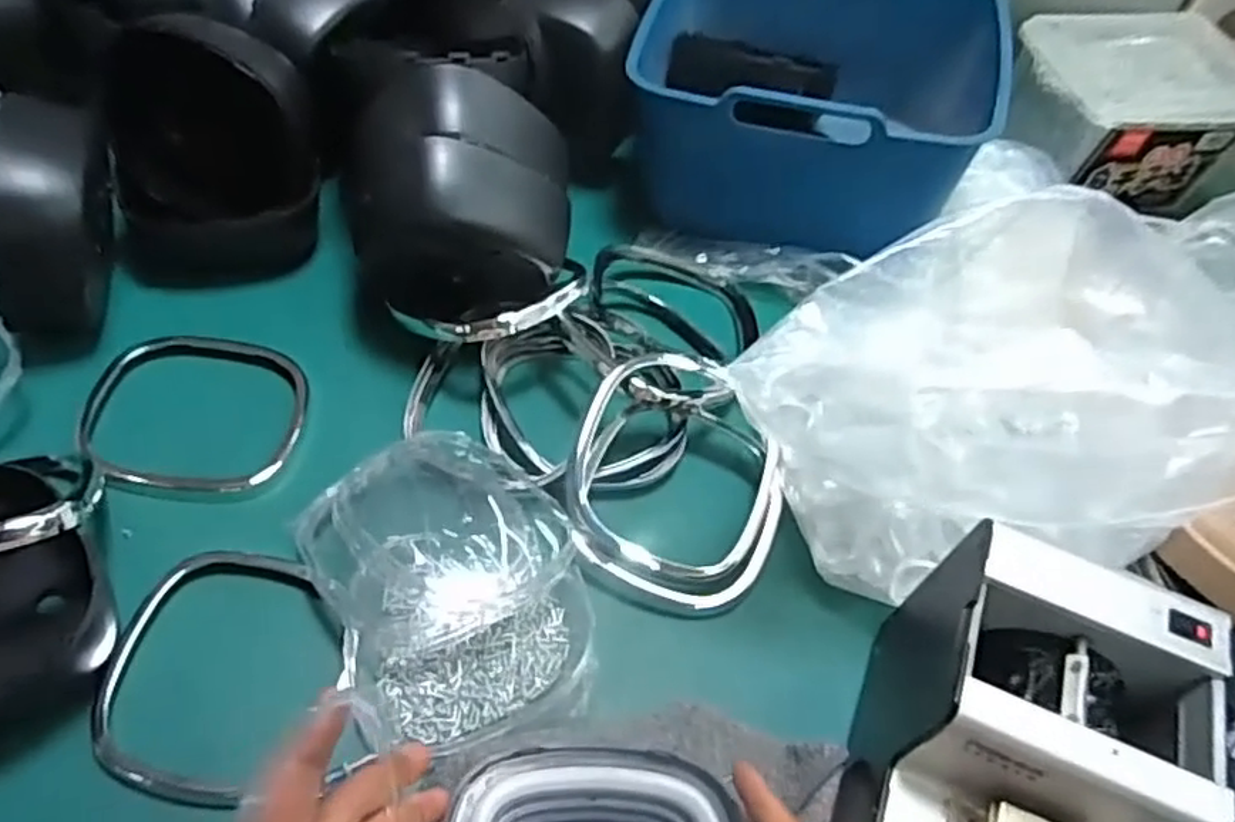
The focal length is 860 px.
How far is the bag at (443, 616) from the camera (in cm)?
53.1
